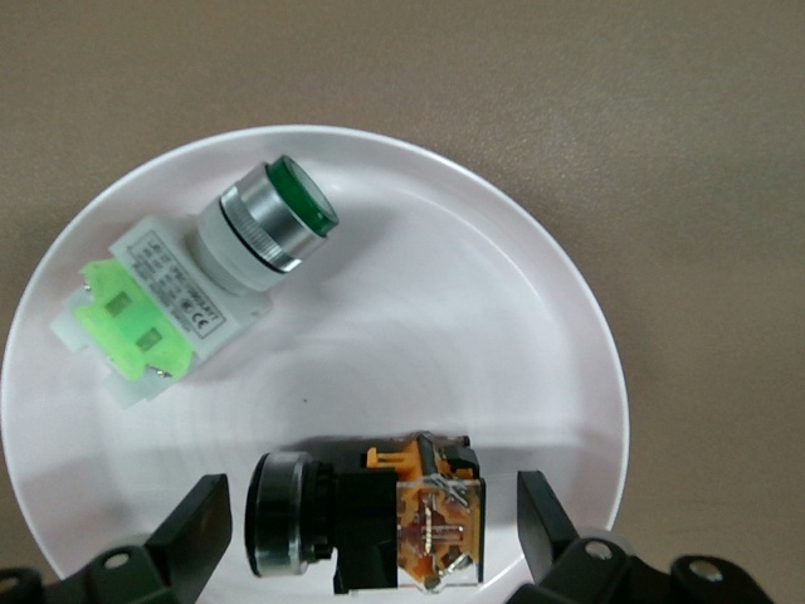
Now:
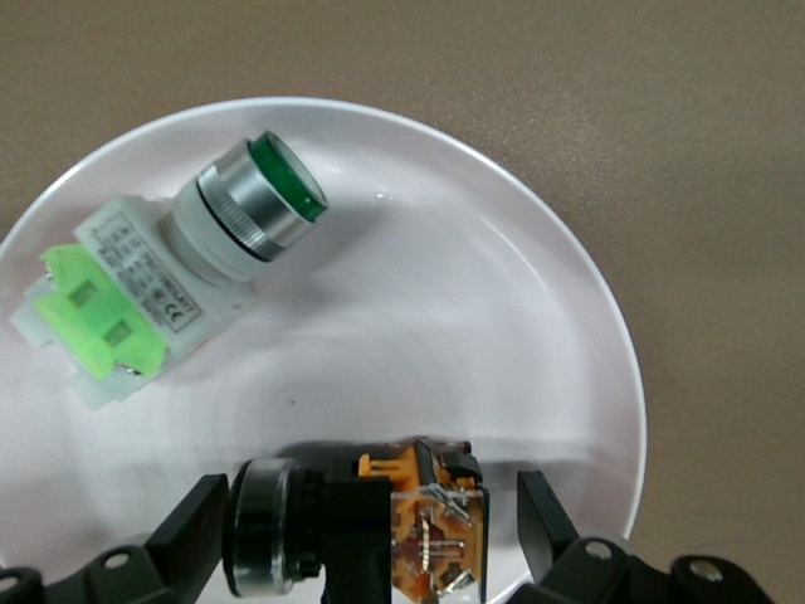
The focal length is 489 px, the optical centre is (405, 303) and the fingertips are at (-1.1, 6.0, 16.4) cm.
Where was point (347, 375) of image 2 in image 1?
[356, 375]
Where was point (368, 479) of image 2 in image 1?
[375, 470]
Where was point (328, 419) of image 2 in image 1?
[338, 416]
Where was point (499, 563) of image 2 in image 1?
[496, 547]
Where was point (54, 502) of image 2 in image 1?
[84, 493]
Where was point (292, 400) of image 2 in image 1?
[305, 399]
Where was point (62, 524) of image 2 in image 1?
[89, 512]
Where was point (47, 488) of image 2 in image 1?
[76, 480]
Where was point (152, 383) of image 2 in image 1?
[178, 383]
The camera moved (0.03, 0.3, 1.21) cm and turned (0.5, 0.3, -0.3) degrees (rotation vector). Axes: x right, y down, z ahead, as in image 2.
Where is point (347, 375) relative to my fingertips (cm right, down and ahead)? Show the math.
In image 1: (356, 375)
Lens distortion: small
With the camera's turn undone = (356, 375) rotated by (-0.5, -0.3, 0.3) degrees = (353, 379)
Shift in x = 353 - 347 = 6 px, too small to triangulate
Depth by eye ≈ 14.4 cm
Right of the camera = (x - centre x) · depth / focal length = (347 - 405) · 14.4 / 489 = -1.7 cm
Down from the camera = (y - centre y) · depth / focal length = (375 - 303) · 14.4 / 489 = 2.1 cm
From the fingertips = (right, down, depth) - fingertips = (-1.7, 2.1, 14.4) - (-1.1, 6.0, 16.4) = (-0.6, -3.9, -2.0) cm
If I closed now, would that point be between the fingertips? no
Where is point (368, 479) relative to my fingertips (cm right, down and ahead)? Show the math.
In image 1: (375, 470)
Lens distortion: small
With the camera's turn undone = (375, 470) rotated by (-0.5, -0.3, 0.3) degrees = (371, 475)
Shift in y = 475 - 479 = -4 px, too small to triangulate
Depth by eye ≈ 12.9 cm
Right of the camera = (x - centre x) · depth / focal length = (368 - 405) · 12.9 / 489 = -1.0 cm
Down from the camera = (y - centre y) · depth / focal length = (479 - 303) · 12.9 / 489 = 4.6 cm
From the fingertips = (right, down, depth) - fingertips = (-1.0, 4.6, 12.9) - (-1.1, 6.0, 16.4) = (0.1, -1.4, -3.5) cm
If I closed now, would that point be between the fingertips? maybe
